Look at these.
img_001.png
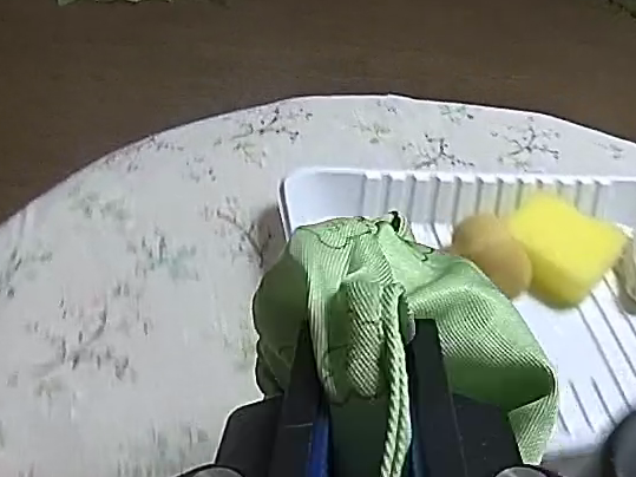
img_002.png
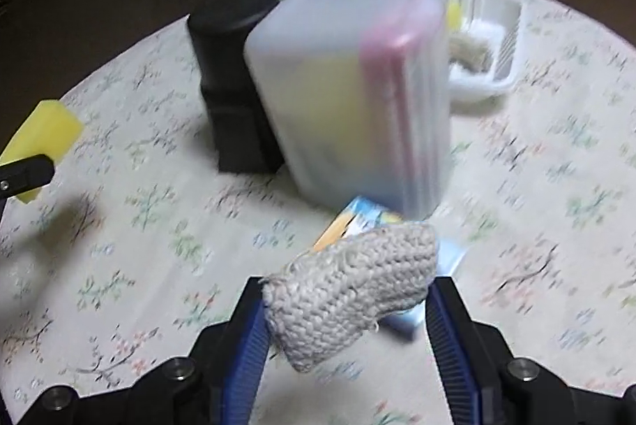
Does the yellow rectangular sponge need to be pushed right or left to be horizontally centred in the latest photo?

right

